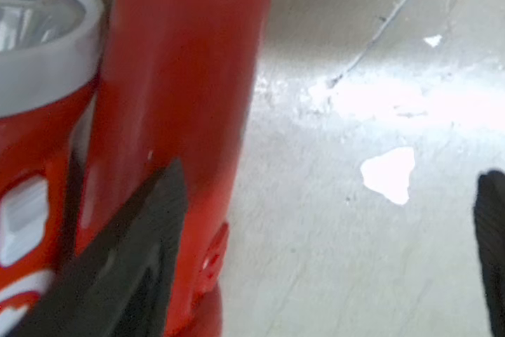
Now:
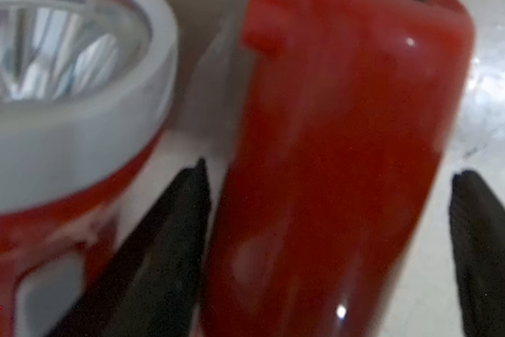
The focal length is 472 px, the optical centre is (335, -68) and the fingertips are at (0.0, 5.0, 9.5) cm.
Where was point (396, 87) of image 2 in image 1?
[213, 4]
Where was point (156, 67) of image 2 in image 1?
[88, 28]
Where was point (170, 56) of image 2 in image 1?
[96, 23]
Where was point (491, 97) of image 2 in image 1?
[347, 30]
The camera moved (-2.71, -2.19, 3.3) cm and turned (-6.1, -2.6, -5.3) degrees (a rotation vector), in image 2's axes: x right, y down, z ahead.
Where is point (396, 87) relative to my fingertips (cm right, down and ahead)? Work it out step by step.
Same point in image 1: (213, 4)
Lens distortion: small
With the camera's turn undone = (213, 4) rotated by (6.1, 2.6, 5.3) degrees = (233, -58)
Disparity in x = 233 − 396 = -163 px
Pixels from centre = 233 − 335 = -102 px
Depth = (focal length × move right − pixels from centre × move ahead) ÷ disparity = (472 × (-2.71) − (-102) × 3.3) ÷ (-163) = (-1279.12 − (-336.6)) ÷ (-163) = -942.52 ÷ (-163) = 5.8 cm
Right of the camera = (x − centre x) × depth ÷ focal length = (396 − 335) × 5.8 ÷ 472 = 0.7 cm
Down from the camera = (y − centre y) × depth ÷ focal length = (87 − (-68)) × 5.8 ÷ 472 = 1.9 cm
From the fingertips = (right, down, depth) − fingertips = (0.7, 1.9, 5.8) − (0.0, 5.0, 9.5) = (0.7, -3.1, -3.7) cm
Would the fingertips close on that exact spot? no
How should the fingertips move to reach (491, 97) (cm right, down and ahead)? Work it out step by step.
Same point in image 1: (347, 30)
Lens distortion: small
With the camera's turn undone = (347, 30) rotated by (6.1, 2.6, 5.3) degrees = (361, -20)
Disparity in x = 361 − 491 = -130 px
Pixels from centre = 361 − 335 = 26 px
Depth = (focal length × move right − pixels from centre × move ahead) ÷ disparity = (472 × (-2.71) − 26 × 3.3) ÷ (-130) = (-1279.12 − 85.8) ÷ (-130) = -1364.92 ÷ (-130) = 10.5 cm
Right of the camera ≈ 3.5 cm
Down from the camera ≈ 3.5 cm
From the fingertips = (right, down, depth) − fingertips = (3.5, 3.5, 10.5) − (0.0, 5.0, 9.5) = (3.5, -1.5, 1.0) cm
Would the fingertips close on that exact spot? no
